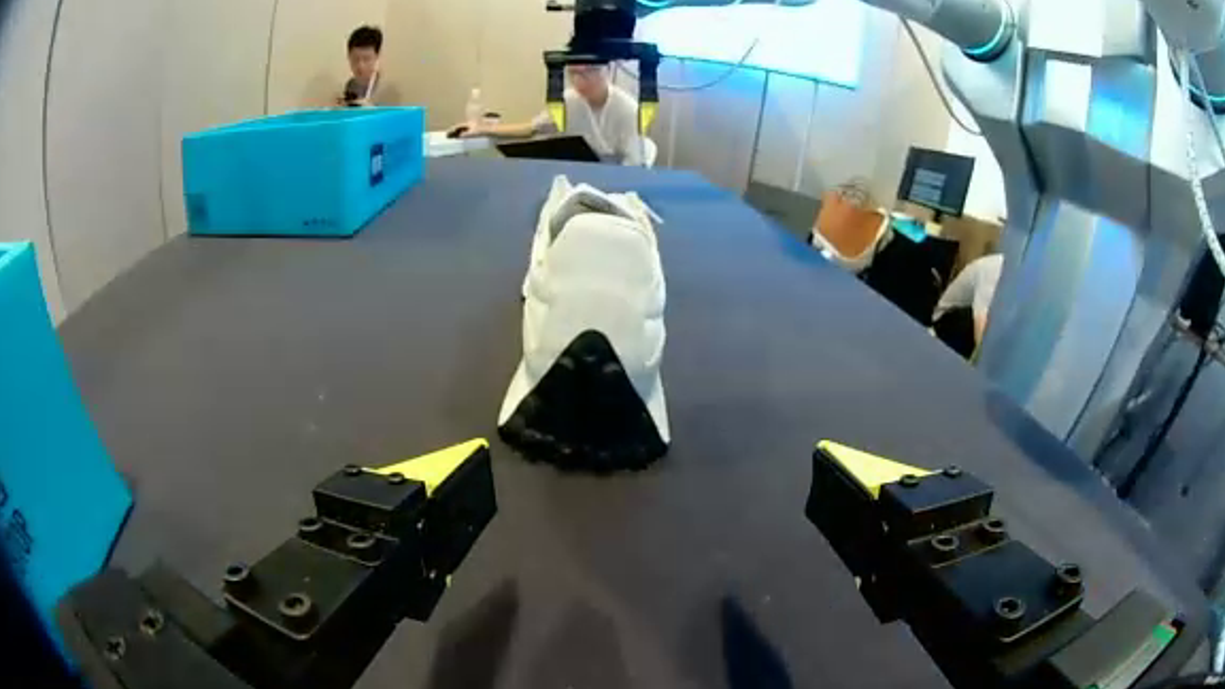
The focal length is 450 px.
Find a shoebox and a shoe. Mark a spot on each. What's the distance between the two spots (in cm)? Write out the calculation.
Shoebox: pixel (298, 173), depth ≈ 39.6 cm
Shoe: pixel (585, 407), depth ≈ 19.7 cm
Offset in the image plane ≈ 42.9 cm
Depth offset = 39.6 − 19.7 = 19.9 cm
Total distance = √(offset in the image plane² + depth offset²) = √(42.9² + 19.9²) = 47.3 cm
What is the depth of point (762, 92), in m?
2.230
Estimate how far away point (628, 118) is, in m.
1.761
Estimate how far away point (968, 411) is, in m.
0.294
